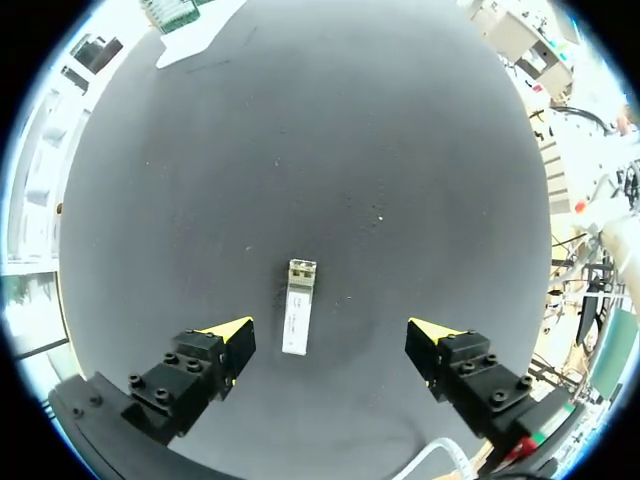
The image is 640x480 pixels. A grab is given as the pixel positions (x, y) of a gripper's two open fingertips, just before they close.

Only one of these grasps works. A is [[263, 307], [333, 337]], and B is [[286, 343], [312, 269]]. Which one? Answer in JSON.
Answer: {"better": "A", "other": "too_narrow"}

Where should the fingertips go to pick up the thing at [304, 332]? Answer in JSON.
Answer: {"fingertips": [[268, 303], [329, 312]]}

